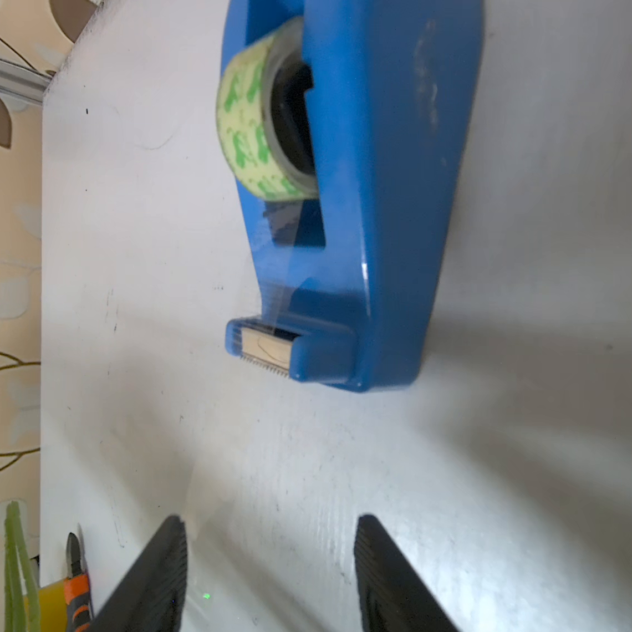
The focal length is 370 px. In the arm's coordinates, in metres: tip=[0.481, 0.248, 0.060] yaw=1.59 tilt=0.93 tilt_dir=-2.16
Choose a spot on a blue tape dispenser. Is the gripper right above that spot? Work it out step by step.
Blue tape dispenser: pixel (348, 86)
Where the gripper would land: (375, 485)
Error right in the picture ~ 0.023 m, ignoring height (the point only appears left of the landing spot because of the viewpoint)
Error up in the picture ~ 0.100 m
Picture right, in the arm's axes = (cos(yaw), sin(yaw)) = (cos(1.59), sin(1.59)) = (-0.019, 1.000)
Picture up, in the arm's axes = (-sin(yaw), cos(yaw)) = (-1.000, -0.019)
Move = error right * picture right + error up * picture up = 0.023 * (-0.019, 1.000) + 0.100 * (-1.000, -0.019) = (-0.100, 0.021) m
Target = tip + move = (0.481, 0.248) + (-0.100, 0.021) = (0.381, 0.269) m
Length of the move = sqrt((-0.100)**2 + 0.021**2) = 0.102 m
Lined up (within 0.02 m)? 0.102 >= 0.02, so no
